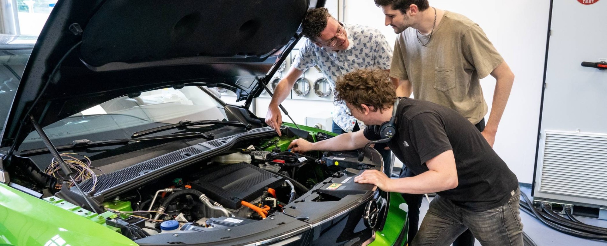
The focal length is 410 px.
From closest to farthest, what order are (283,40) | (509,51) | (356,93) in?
(356,93) < (283,40) < (509,51)

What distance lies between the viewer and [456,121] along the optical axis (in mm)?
1731

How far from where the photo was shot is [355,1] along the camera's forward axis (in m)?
4.78

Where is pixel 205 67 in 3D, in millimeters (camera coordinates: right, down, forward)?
(-561, -317, 2352)

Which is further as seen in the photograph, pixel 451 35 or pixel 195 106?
pixel 195 106

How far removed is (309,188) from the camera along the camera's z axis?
2385 millimetres

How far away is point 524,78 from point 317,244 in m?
3.53

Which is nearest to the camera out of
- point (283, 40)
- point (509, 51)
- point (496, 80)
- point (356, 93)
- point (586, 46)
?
point (356, 93)

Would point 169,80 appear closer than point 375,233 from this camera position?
No

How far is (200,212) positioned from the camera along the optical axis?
1846 millimetres

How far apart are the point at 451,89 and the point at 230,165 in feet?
4.18

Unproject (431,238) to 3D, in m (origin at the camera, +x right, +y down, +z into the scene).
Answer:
(0.63, 0.57, 2.01)

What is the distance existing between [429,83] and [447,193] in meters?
0.70

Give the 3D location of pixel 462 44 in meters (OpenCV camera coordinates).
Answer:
(0.85, -0.42, 2.20)

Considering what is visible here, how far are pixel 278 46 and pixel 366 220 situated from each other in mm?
1345

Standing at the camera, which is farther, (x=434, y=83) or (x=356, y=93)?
(x=434, y=83)

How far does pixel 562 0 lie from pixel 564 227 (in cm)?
190

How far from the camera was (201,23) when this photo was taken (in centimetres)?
193

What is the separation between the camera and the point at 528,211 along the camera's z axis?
3.77 meters

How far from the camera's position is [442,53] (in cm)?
224

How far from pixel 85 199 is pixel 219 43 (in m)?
1.04

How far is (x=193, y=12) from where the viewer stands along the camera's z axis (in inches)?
71.4

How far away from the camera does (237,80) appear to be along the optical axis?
2.73m
